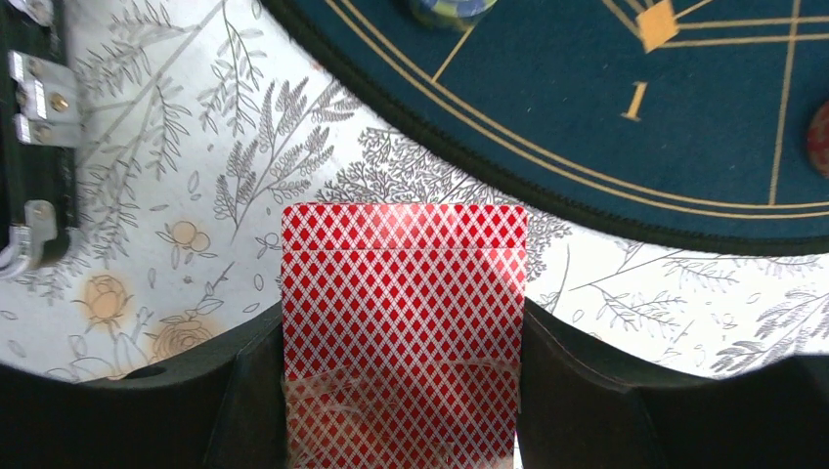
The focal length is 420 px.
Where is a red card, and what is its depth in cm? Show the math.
Pixel: (404, 273)
Edge pixels: (284, 336), (520, 336)
Size in pixels = 520 - 284 = 236 px
Physical size ≈ 6.1 cm
Distance = focal length · physical size / size in pixels = 420 · 6.1 / 236 = 10.9 cm
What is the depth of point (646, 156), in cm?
18.7
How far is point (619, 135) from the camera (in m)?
0.184
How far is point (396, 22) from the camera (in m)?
0.169
